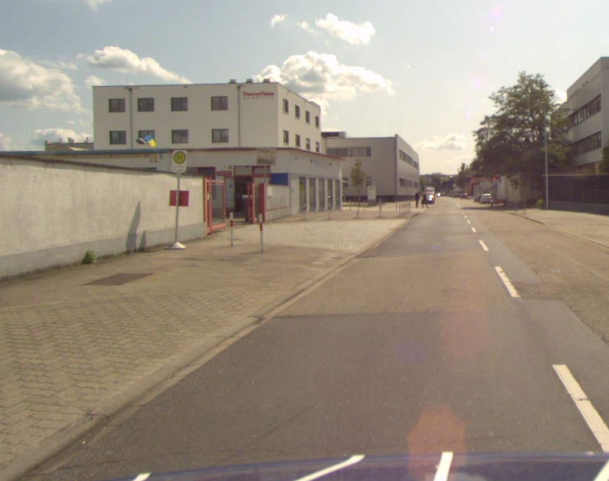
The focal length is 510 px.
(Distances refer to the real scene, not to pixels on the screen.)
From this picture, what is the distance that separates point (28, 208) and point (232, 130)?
166 ft

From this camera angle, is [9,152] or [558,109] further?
[558,109]

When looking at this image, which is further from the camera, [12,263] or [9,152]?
[9,152]

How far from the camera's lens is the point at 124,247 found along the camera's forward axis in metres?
13.4

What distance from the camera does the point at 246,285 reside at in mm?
9968

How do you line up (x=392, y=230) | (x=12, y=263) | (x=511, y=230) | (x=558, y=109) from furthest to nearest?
1. (x=558, y=109)
2. (x=392, y=230)
3. (x=511, y=230)
4. (x=12, y=263)

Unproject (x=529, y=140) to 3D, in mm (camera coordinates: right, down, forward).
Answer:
(23164, -10225, 48027)

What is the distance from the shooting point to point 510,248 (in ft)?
44.6

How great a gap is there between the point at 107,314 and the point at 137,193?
672 cm

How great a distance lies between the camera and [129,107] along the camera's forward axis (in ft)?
205

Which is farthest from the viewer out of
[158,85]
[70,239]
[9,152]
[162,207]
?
[158,85]

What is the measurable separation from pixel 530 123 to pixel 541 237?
38353 mm

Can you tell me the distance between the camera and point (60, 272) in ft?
36.3

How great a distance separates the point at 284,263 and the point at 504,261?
518cm

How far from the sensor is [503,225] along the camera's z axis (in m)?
22.2

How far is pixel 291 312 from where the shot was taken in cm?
808

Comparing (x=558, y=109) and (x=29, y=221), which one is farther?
(x=558, y=109)

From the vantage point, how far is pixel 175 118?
61.2 meters

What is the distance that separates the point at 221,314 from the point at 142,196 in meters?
7.24

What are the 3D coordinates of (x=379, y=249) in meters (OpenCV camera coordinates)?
(2.46, 0.31, 16.23)

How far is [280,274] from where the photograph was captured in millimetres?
11098

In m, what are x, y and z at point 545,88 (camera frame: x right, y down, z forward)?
(24.79, -15.79, 47.27)

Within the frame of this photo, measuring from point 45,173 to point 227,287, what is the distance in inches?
150
